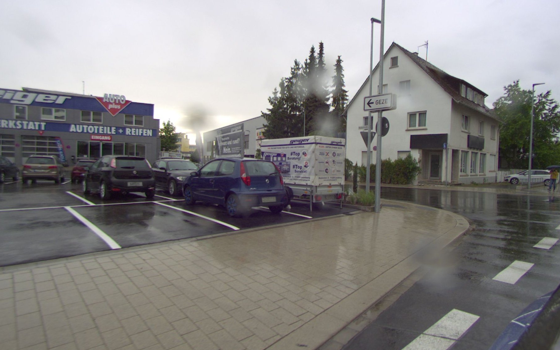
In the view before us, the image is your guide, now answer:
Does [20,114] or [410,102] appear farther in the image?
[20,114]

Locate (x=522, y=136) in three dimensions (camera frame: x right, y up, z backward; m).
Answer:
(28.13, 4.27, -36.35)

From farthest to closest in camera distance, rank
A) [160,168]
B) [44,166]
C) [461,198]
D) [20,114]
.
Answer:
1. [20,114]
2. [461,198]
3. [44,166]
4. [160,168]

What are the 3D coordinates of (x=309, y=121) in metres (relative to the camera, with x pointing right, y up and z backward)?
(3.49, 6.08, -36.29)

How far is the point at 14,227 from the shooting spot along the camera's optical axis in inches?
220

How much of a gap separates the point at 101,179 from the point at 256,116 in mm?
55394

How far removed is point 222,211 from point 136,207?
2.39 m

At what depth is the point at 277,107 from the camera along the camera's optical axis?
4332cm

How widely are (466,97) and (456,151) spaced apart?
467 cm

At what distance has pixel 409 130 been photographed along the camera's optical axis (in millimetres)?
26304

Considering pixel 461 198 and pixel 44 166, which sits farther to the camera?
pixel 461 198

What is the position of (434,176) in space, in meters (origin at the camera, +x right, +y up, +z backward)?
(13.06, -0.11, -26.37)

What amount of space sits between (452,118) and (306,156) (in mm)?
19618

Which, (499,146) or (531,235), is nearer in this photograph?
(531,235)

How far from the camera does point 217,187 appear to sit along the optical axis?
318 inches

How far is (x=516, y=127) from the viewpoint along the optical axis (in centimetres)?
3689

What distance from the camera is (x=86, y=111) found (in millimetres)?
42149

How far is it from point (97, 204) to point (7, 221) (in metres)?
2.55

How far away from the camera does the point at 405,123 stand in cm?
2658

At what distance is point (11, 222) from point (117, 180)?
382cm

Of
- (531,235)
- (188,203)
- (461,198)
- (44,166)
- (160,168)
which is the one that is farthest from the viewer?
(461,198)

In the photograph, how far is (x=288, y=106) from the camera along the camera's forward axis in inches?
1645

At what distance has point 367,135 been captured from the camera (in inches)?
549
